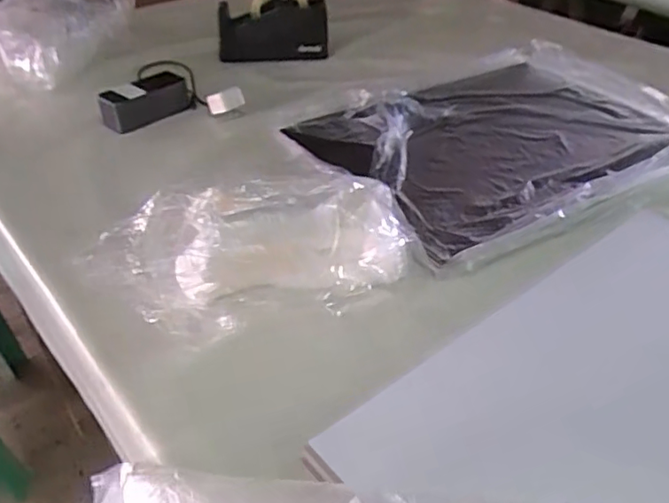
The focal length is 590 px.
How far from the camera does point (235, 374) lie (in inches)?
23.00

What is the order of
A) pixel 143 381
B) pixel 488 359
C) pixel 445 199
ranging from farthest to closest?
pixel 445 199, pixel 143 381, pixel 488 359

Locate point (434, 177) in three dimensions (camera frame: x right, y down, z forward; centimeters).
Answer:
(13.0, -9.5, 76.8)

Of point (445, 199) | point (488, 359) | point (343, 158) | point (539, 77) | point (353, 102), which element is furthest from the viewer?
point (539, 77)

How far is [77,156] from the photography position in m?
0.990

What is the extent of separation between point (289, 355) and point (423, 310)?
14.4cm

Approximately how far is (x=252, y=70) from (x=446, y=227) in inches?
25.95

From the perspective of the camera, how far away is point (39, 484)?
4.569 ft

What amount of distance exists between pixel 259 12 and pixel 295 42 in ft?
0.389

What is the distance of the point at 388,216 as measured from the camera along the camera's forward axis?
58.8 centimetres

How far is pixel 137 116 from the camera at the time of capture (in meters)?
0.904

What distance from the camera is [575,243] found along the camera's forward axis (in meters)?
0.713

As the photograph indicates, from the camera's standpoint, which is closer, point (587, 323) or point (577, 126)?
point (587, 323)

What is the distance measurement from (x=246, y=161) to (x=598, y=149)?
50.6 centimetres

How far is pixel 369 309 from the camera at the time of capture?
575 mm

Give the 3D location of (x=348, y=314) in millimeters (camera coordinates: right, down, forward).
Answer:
(14, 60, 564)

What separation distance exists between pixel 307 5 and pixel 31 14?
49.2cm

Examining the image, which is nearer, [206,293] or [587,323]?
[587,323]

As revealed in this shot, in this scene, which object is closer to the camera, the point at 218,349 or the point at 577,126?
the point at 218,349

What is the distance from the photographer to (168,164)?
0.885m

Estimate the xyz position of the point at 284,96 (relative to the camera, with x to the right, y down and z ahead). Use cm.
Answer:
(-9.1, -28.5, 110.2)

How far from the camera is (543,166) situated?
81.0 cm

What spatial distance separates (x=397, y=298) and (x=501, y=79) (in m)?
0.625
